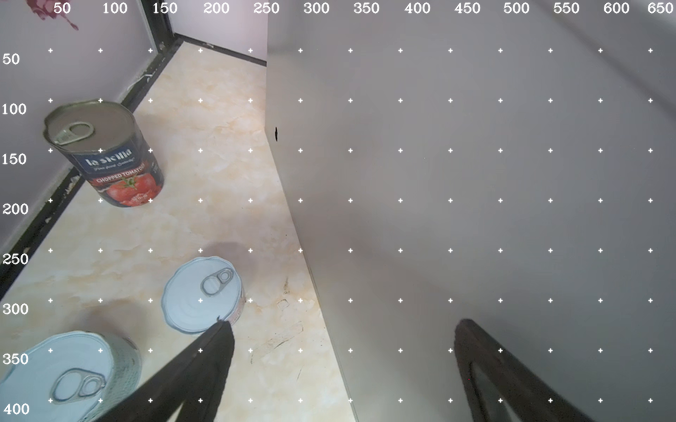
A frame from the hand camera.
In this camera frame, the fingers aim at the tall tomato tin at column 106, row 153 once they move up.
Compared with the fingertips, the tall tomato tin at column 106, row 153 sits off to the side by 246 mm left.
